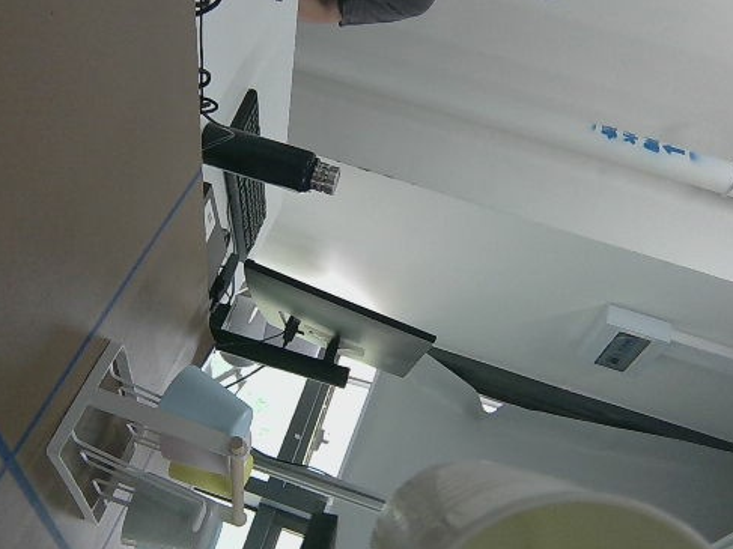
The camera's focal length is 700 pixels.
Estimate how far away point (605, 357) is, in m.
2.743
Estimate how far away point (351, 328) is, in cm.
115.4
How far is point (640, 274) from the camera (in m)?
2.433
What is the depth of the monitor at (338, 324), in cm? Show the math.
True size ≈ 31.1 cm
Edge pixels: (249, 288), (419, 357)
Apparent size = √((419 - 249)² + (357 - 288)²) = 183 px
Distance from the camera = focal length × true size / apparent size = 700 × 31.1 / 183 = 119.0 cm
